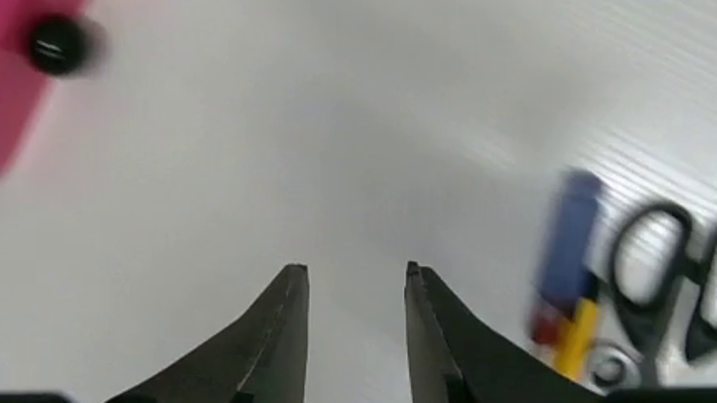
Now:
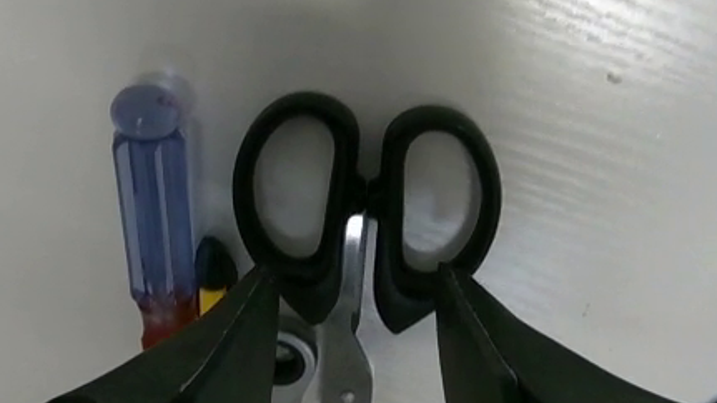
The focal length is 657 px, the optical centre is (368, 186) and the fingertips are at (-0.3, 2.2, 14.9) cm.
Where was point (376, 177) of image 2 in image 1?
[700, 258]
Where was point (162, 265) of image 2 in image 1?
[561, 279]
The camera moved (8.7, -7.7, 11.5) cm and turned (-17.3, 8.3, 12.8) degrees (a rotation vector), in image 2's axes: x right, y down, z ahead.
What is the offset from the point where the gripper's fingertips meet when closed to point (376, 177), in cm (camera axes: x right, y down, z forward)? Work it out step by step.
Match in image 1: (700, 258)
Lens distortion: small
With the camera's turn undone = (700, 258) rotated by (17.3, -8.3, -12.8) degrees = (581, -3)
Parallax in x = 581 - 376 = 205 px
Pixels from centre = 581 - 368 = 213 px
Depth = (focal length * move right - pixels from centre * move ahead) / parallax = (657 * 8.7 - 213 * 11.5) / 205 = (5715.9 - 2449.5) / 205 = 3266.4 / 205 = 15.9 cm
Right of the camera = (x - centre x) * depth / focal length = (376 - 368) * 15.9 / 657 = 0.2 cm
Down from the camera = (y - centre y) * depth / focal length = (177 - 186) * 15.9 / 657 = -0.2 cm
From the fingertips = (right, down, depth) - fingertips = (0.2, -0.2, 15.9) - (-0.3, 2.2, 14.9) = (0.5, -2.4, 1.0) cm
Between the fingers? no
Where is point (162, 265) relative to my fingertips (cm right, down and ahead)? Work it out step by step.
Match in image 1: (561, 279)
Lens distortion: small
With the camera's turn undone = (561, 279) rotated by (17.3, -8.3, -12.8) degrees = (456, 47)
Parallax in x = 456 - 162 = 294 px
Pixels from centre = 456 - 368 = 88 px
Depth = (focal length * move right - pixels from centre * move ahead) / parallax = (657 * 8.7 - 88 * 11.5) / 294 = (5715.9 - 1012) / 294 = 4703.9 / 294 = 16.0 cm
Right of the camera = (x - centre x) * depth / focal length = (162 - 368) * 16.0 / 657 = -5.0 cm
Down from the camera = (y - centre y) * depth / focal length = (265 - 186) * 16.0 / 657 = 1.9 cm
From the fingertips = (right, down, depth) - fingertips = (-5.0, 1.9, 16.0) - (-0.3, 2.2, 14.9) = (-4.7, -0.3, 1.1) cm
Between the fingers? maybe
